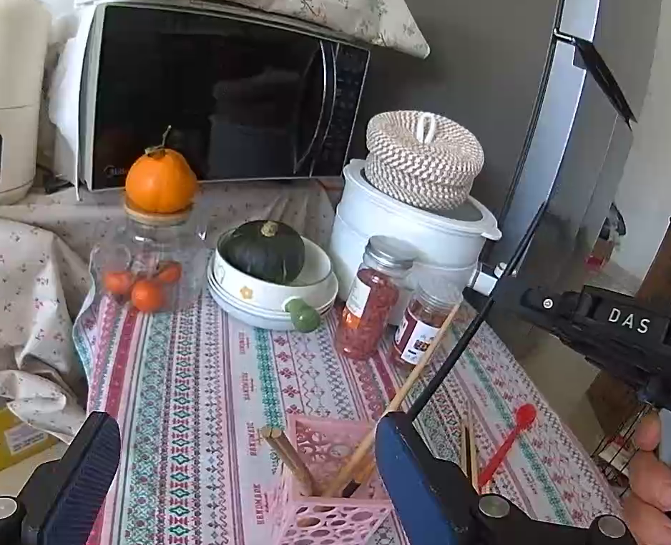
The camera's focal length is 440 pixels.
The distance between the lens and the green squash seen at (270, 272) is 526 millimetres.
Taking depth into account, the green squash seen at (270, 272) and the pink openwork holder seen at (327, 508) are 318 millimetres apart.
The pink openwork holder seen at (327, 508) appears at a camera distance of 257 millimetres.
